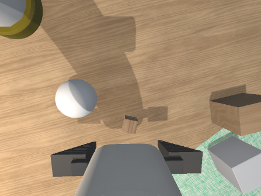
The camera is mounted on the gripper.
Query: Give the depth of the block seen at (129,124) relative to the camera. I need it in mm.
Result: 196 millimeters.
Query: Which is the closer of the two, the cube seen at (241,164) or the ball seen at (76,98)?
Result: The ball.
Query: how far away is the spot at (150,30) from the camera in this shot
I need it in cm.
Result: 20.0 centimeters.
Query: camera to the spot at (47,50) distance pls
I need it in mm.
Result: 193 millimeters.
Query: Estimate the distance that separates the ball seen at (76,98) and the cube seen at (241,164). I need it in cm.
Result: 25.5 centimeters.
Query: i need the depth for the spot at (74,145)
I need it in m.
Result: 0.217 meters.
